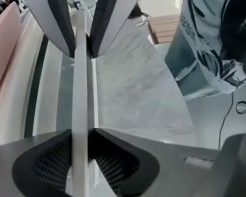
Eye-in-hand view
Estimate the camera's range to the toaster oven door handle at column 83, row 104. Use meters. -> 0.102 meters
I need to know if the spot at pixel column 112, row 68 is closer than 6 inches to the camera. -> no
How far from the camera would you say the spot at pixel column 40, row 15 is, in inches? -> 1.9 inches
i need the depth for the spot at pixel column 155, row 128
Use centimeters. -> 30.2 centimeters
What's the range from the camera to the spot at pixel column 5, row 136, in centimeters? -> 7.0 centimeters
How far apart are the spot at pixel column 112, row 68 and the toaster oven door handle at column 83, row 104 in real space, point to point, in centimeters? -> 27.8 centimeters
